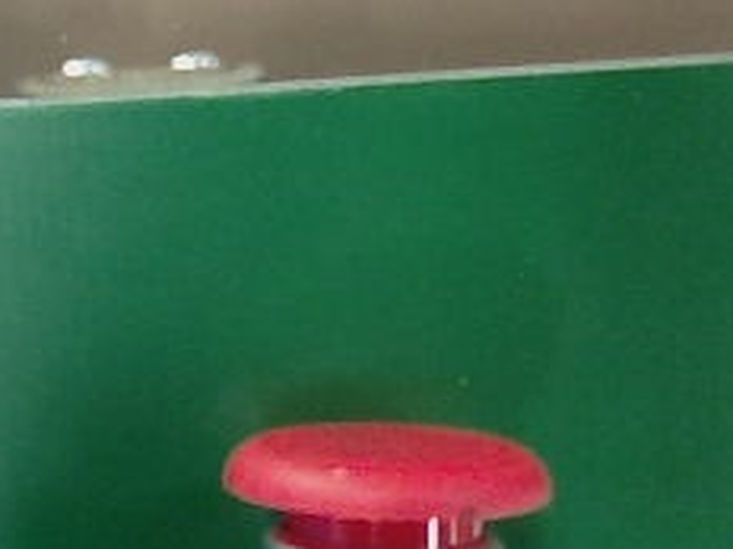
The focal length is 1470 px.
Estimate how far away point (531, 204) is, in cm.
21.1
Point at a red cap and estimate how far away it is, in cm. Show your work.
Location: (363, 490)
Opposite edges: (230, 491), (550, 491)
Size in the image = 550 - 230 = 320 px
Actual size ≈ 4.2 cm
Depth = focal length * actual size / size in the image = 1470 * 4.2 / 320 = 19.3 cm
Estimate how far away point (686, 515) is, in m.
0.213
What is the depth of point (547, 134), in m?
0.210
